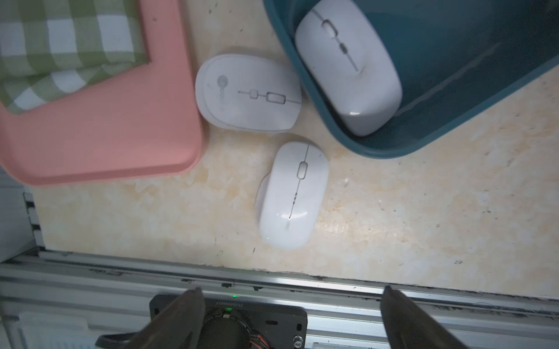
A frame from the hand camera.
In the camera frame (x right, y down, z forward), what are the coordinates of the white mouse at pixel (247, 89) if the origin is placed at the point where the gripper's fingertips meet? Use inches. -> [-1.2, -4.9, 2.7]
